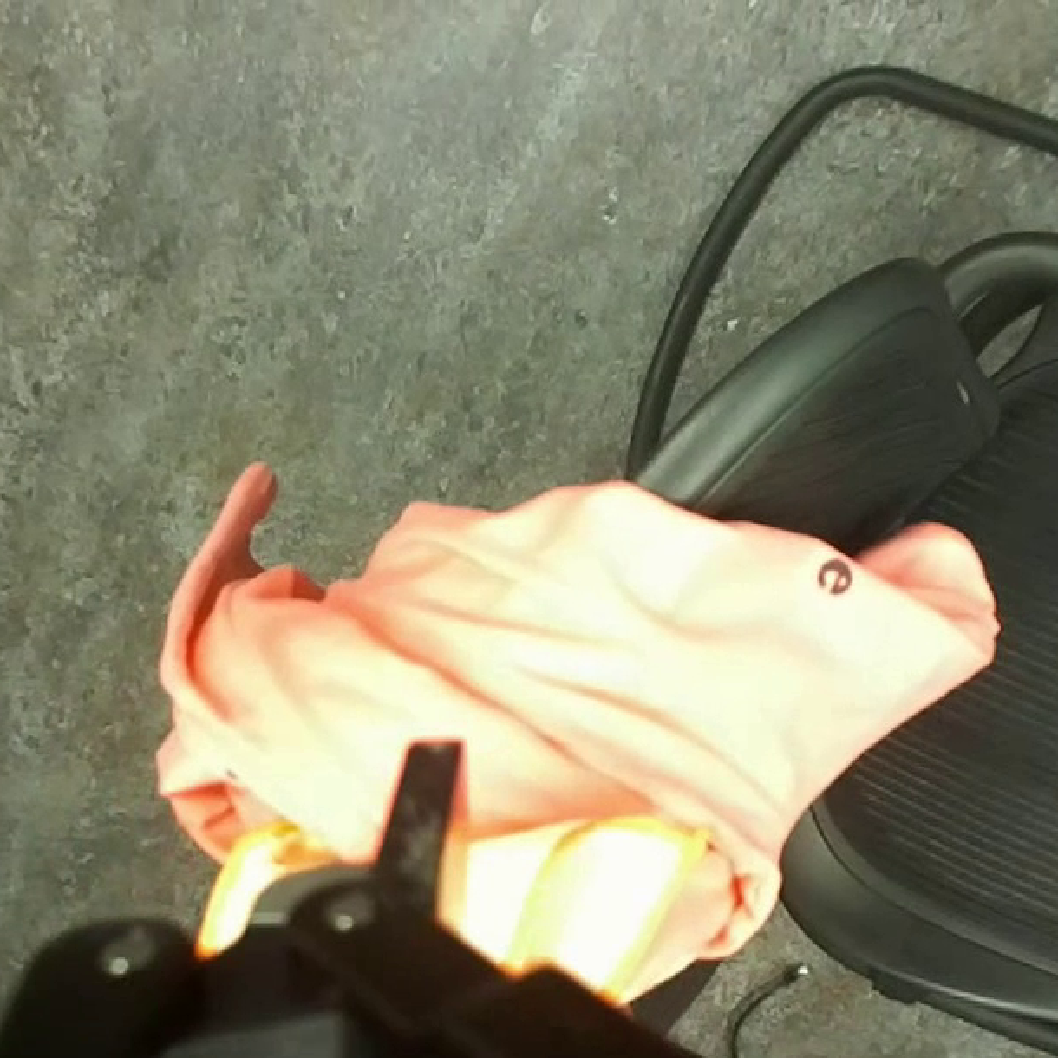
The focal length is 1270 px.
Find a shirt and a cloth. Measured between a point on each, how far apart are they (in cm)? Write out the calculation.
Shirt: pixel (620, 659), depth: about 36.1 cm
Cloth: pixel (611, 904), depth: about 35.2 cm
Difference in the image plane: about 6.8 cm
Depth difference = 36.1 - 35.2 = 0.9 cm
Total distance = sqrt(difference in the image plane^2 + depth difference^2) = sqrt(6.8^2 + 0.9^2) = 6.9 cm
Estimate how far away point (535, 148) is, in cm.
124.9
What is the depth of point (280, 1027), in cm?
11.2
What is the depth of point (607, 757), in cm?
35.8
